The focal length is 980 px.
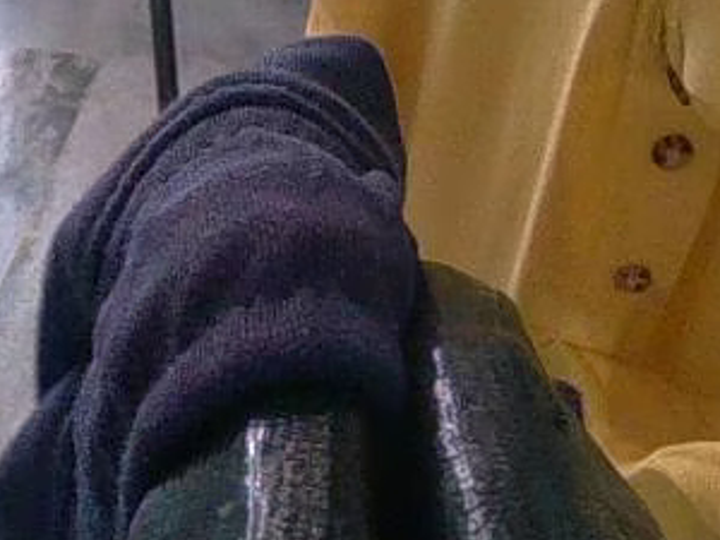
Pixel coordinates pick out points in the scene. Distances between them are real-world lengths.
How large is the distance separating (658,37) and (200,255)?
0.21 metres

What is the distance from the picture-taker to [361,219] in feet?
0.23

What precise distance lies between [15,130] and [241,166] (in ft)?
3.35

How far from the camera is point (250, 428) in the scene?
0.202ft

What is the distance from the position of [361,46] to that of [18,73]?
3.430 ft

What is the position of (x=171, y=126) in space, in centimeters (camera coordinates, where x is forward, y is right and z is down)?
(10.8, -2.1, -1.6)

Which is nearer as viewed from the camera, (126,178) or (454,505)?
(454,505)

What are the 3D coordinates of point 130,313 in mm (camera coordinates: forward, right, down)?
(70, -17, 3)

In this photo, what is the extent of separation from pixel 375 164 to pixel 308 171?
1.39 inches

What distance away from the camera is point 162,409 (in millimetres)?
64

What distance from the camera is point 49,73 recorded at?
1.07 meters

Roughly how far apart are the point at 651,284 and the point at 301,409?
239 mm

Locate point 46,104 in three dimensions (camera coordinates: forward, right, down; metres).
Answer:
(1.047, -0.346, -0.182)

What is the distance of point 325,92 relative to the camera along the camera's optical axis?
4.27 inches

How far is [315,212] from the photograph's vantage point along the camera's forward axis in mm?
68

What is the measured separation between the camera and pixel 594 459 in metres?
0.07

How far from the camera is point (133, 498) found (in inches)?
2.60

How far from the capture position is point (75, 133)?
1.02 metres

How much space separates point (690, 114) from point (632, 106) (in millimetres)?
16
